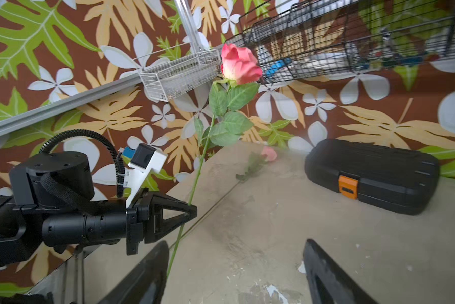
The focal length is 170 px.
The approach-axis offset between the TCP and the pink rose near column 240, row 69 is 21.3 cm.
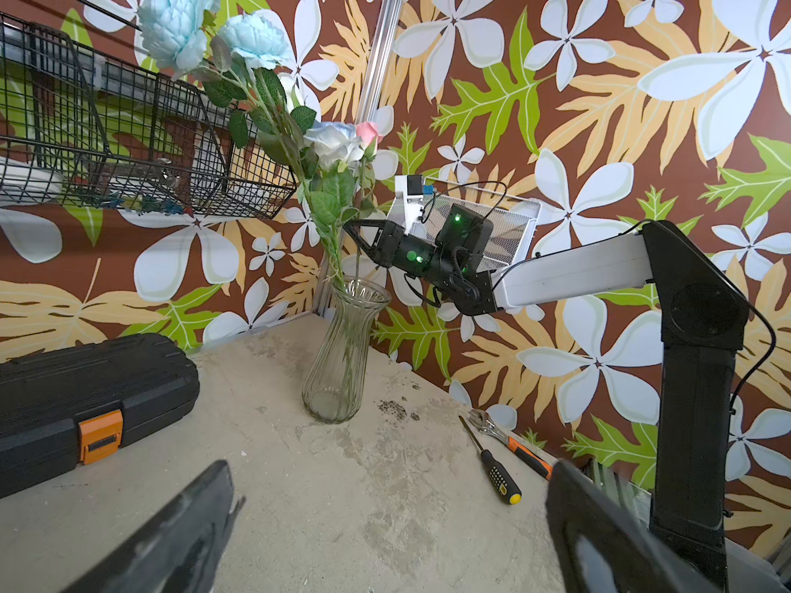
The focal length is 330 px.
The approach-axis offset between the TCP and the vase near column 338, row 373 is 35.5 cm.
